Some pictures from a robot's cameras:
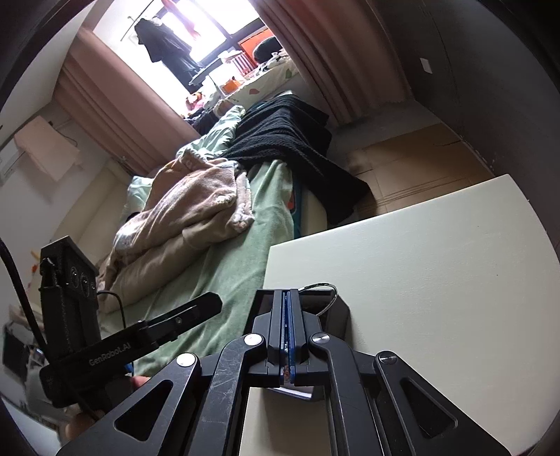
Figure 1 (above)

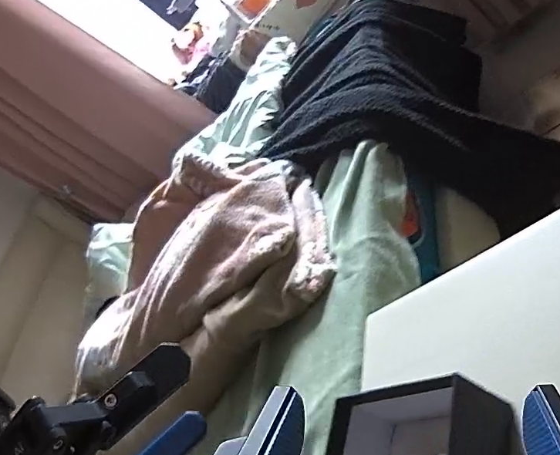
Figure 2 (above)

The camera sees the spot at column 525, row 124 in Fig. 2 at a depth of 42.1 inches.
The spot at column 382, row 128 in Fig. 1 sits 44.9 inches from the camera.
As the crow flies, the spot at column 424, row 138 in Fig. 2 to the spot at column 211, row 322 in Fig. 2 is 16.6 inches.
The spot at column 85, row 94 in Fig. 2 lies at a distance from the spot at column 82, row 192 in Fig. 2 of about 23.1 inches.
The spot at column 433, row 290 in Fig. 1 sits 7.7 inches from the camera.
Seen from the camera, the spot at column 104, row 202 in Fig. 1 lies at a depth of 65.4 inches.
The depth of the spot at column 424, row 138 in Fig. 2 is 28.0 inches.
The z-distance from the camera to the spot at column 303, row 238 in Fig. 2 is 23.5 inches.
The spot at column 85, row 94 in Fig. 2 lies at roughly 74.1 inches from the camera.
